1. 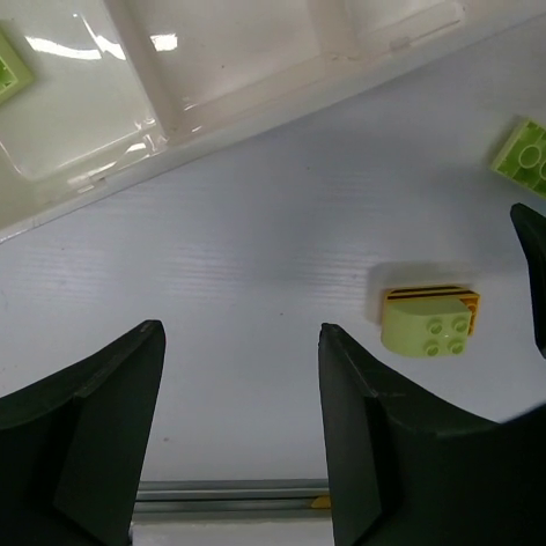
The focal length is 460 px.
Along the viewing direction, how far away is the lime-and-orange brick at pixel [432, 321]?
27.6 cm
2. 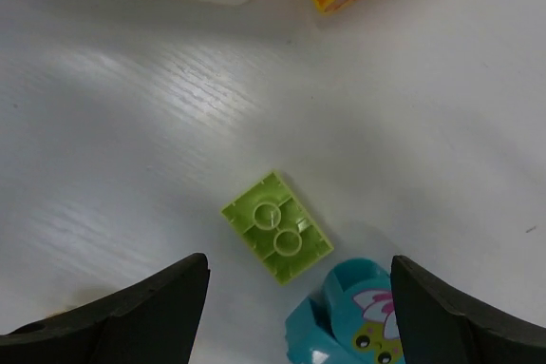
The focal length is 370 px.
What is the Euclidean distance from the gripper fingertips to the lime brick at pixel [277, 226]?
2.8 cm
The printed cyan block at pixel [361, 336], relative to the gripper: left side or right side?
Right
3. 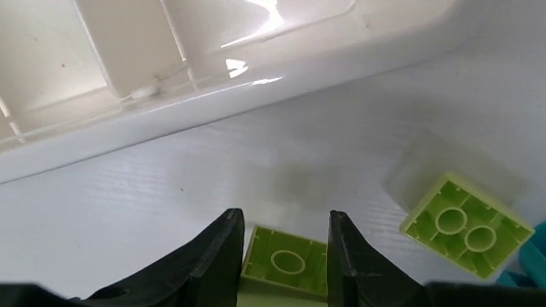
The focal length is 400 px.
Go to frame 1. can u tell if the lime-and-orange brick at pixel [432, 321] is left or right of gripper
Right
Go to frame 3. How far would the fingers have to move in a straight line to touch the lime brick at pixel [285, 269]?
1.8 cm
